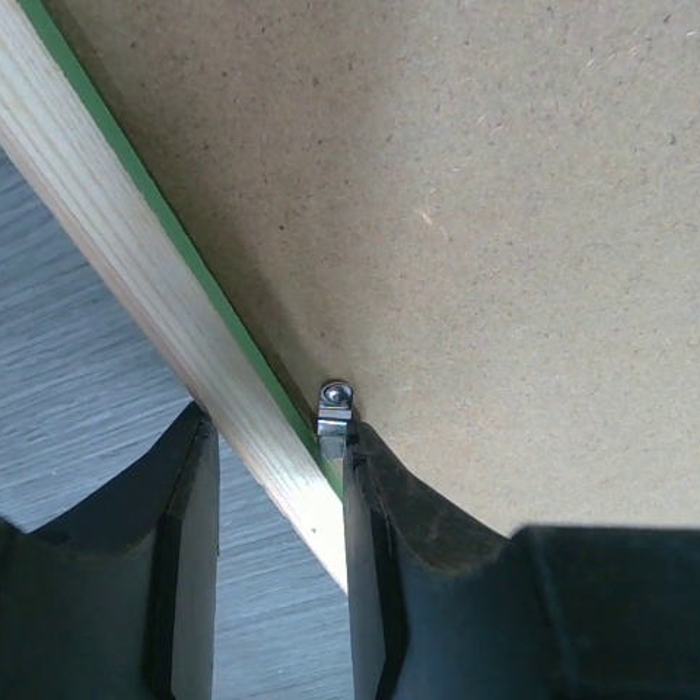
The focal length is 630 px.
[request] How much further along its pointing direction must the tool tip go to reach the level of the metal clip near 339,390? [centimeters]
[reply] 0.7
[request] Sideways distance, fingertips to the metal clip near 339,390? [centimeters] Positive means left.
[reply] -1.2
